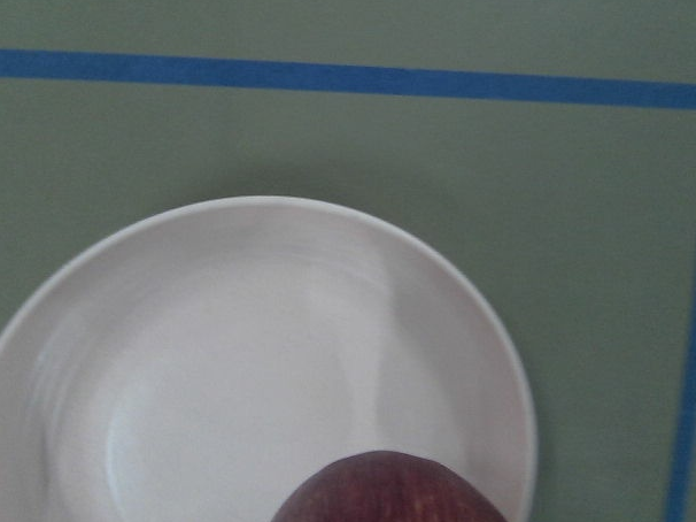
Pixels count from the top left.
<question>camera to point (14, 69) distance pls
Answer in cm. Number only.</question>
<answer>21.4</answer>
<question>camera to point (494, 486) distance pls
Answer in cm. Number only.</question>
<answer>21.8</answer>
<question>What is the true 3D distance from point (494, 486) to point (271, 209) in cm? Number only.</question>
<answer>14.4</answer>
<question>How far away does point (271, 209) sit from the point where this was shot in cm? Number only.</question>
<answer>20.7</answer>
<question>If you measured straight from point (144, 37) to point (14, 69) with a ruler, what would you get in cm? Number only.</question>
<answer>5.3</answer>
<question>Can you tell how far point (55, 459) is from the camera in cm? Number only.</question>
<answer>21.9</answer>
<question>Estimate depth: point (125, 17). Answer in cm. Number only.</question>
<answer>21.6</answer>
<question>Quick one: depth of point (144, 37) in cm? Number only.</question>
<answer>21.8</answer>
